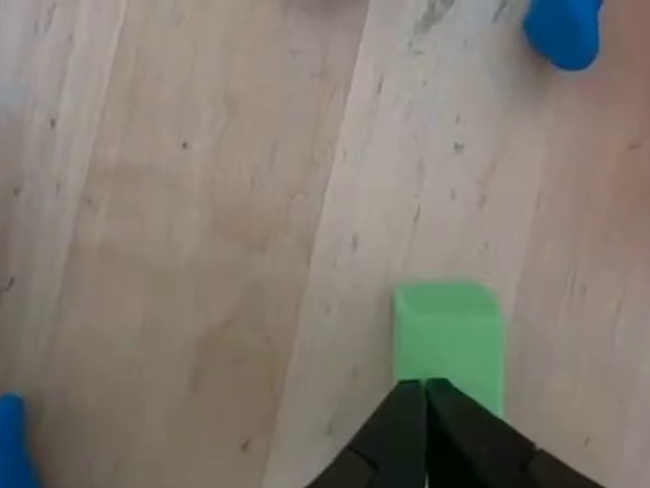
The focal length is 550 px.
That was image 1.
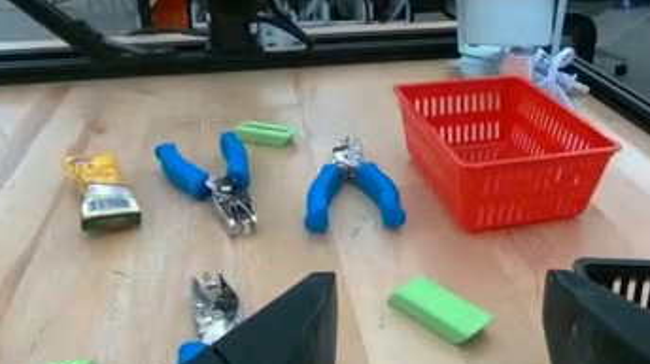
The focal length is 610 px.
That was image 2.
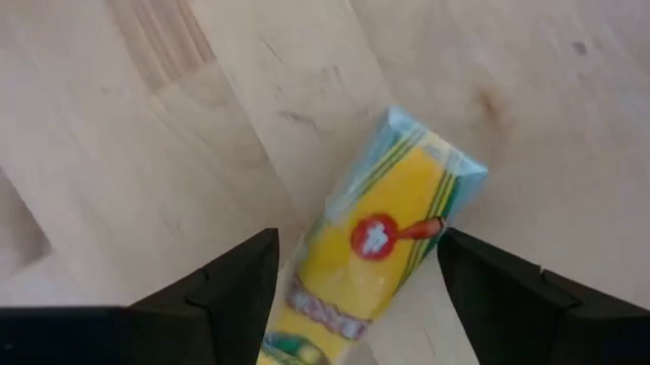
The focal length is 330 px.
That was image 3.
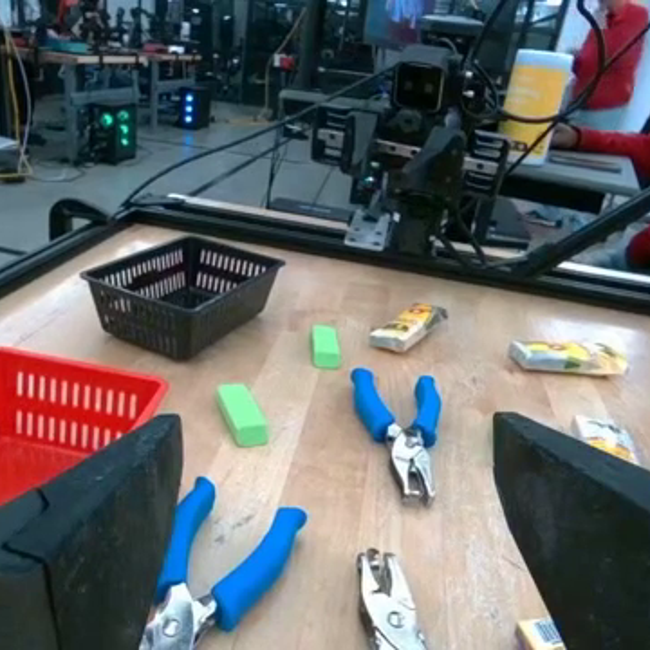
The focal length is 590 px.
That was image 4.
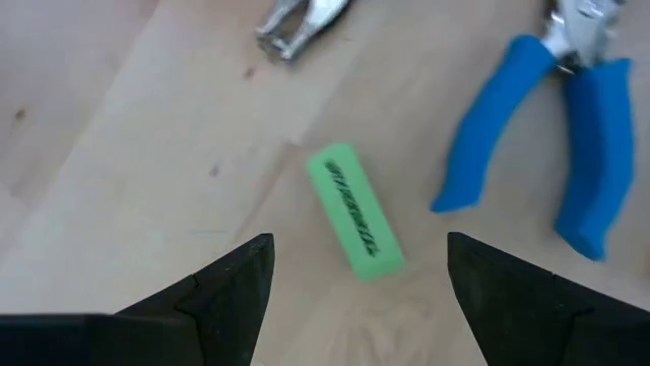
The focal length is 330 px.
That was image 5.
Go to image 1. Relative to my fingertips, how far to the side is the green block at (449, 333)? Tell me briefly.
0.4 cm right, approximately.
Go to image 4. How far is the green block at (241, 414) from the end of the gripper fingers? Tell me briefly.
Roughly 28.9 cm.
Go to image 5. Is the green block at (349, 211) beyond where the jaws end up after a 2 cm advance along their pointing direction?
Yes.
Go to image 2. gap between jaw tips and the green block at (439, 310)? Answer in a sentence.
It measures 22.0 cm.
